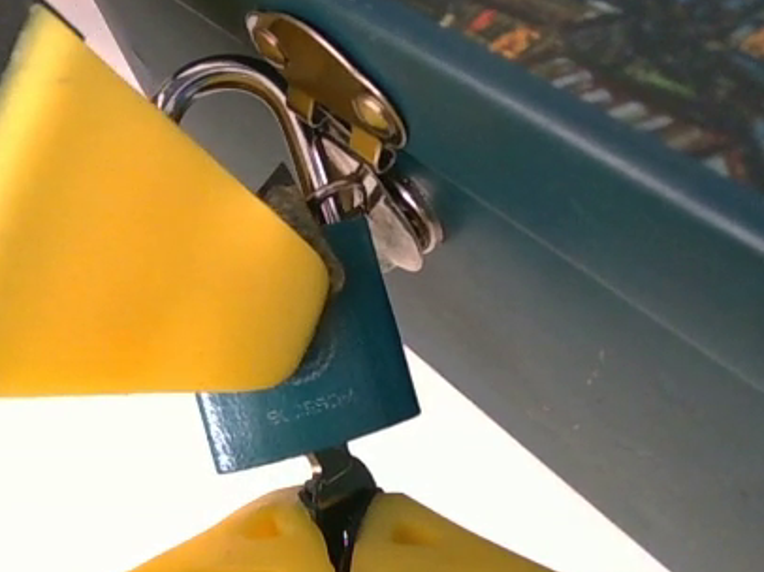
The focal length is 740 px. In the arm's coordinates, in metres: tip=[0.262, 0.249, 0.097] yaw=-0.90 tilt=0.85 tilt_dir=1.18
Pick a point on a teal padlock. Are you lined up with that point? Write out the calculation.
Teal padlock: pixel (307, 403)
Going straight down, the gripper lands at: (530, 502)
Offset right in the image ≈ 0.002 m
Offset up in the image ≈ 0.016 m
Image right, in the arm's axes = (cos(yaw), sin(yaw)) = (cos(-0.90), sin(-0.90)) = (0.622, -0.783)
Image up, in the arm's axes = (-sin(yaw), cos(yaw)) = (0.783, 0.622)
Move = offset right · image right + offset up · image up = 0.002 · (0.622, -0.783) + 0.016 · (0.783, 0.622) = (0.014, 0.008) m
New position = tip + move = (0.262, 0.249) + (0.014, 0.008) = (0.276, 0.257) m
Distance to move = √(0.014² + 0.008²) = 0.016 m
Lined up (within 0.02 m)? 0.016 < 0.02, so yes
